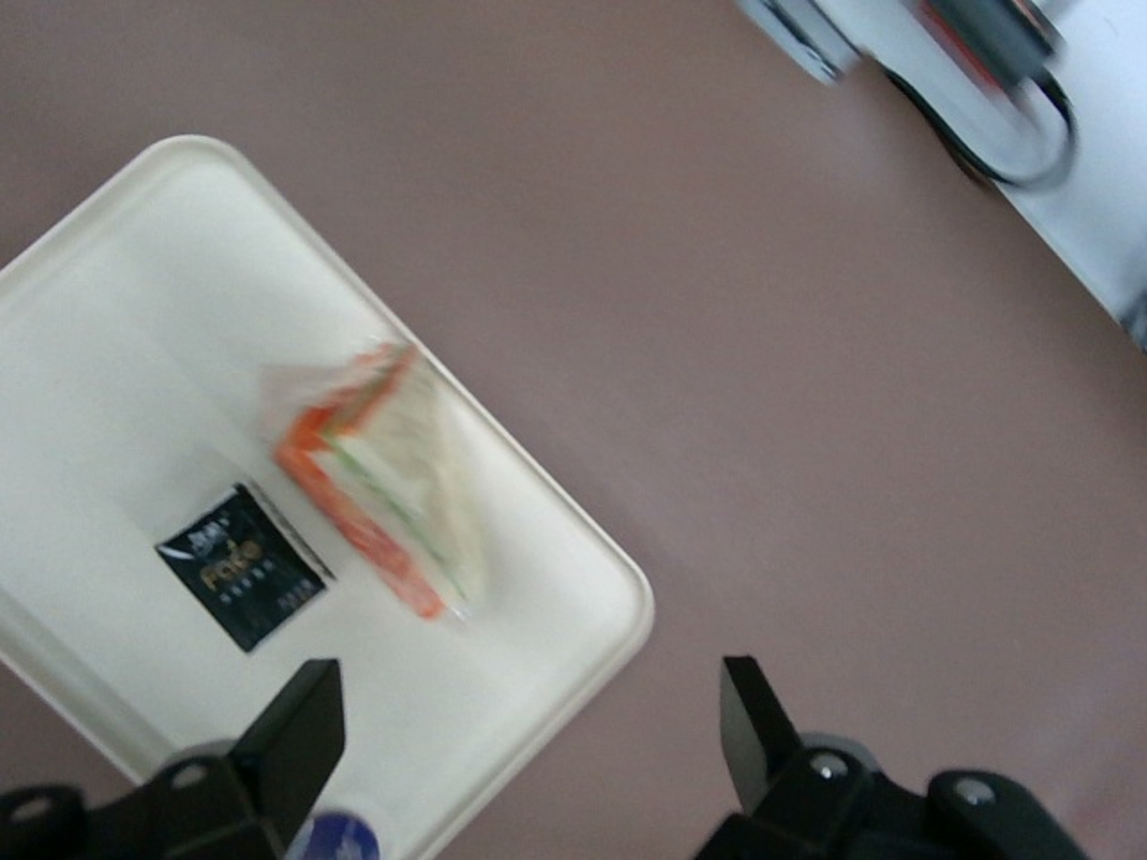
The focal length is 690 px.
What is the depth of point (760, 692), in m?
0.120
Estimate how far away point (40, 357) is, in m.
0.366
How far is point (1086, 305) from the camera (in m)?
0.445
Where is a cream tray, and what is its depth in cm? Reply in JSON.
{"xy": [146, 323], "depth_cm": 37.3}
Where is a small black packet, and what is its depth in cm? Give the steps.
Position in the image: (242, 565)
Edges: (200, 518), (286, 621)
Apparent span = √((286 - 200)² + (621 - 518)²) = 134 px
Actual span ≈ 6.9 cm
Depth = focal length · actual span / apparent span = 690 · 6.9 / 134 = 35.5 cm
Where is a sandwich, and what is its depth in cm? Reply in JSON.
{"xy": [379, 473], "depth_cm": 29.8}
